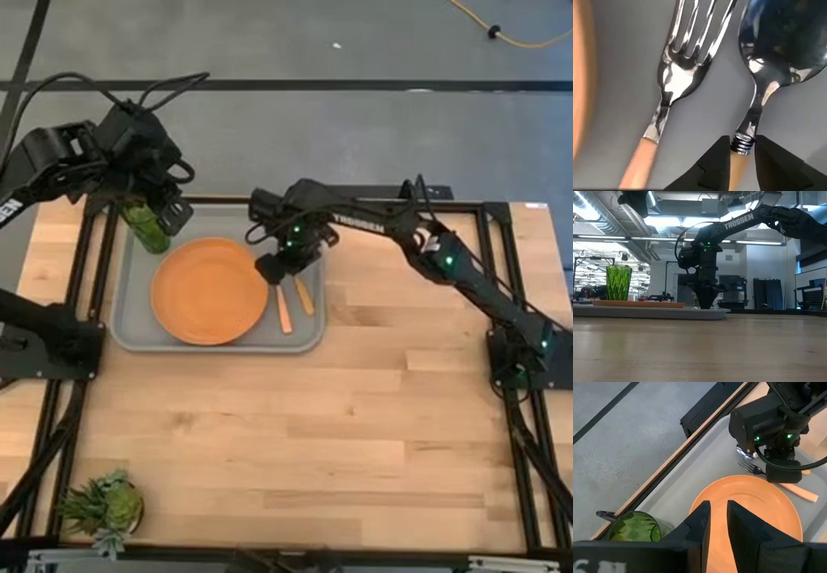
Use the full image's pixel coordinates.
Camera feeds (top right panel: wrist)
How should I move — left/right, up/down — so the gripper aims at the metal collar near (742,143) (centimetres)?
left by 0.1 centimetres and up by 0.4 centimetres
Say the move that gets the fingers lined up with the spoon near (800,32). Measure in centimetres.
right by 2.0 centimetres and up by 5.6 centimetres
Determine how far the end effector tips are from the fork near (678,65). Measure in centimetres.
5.2 centimetres
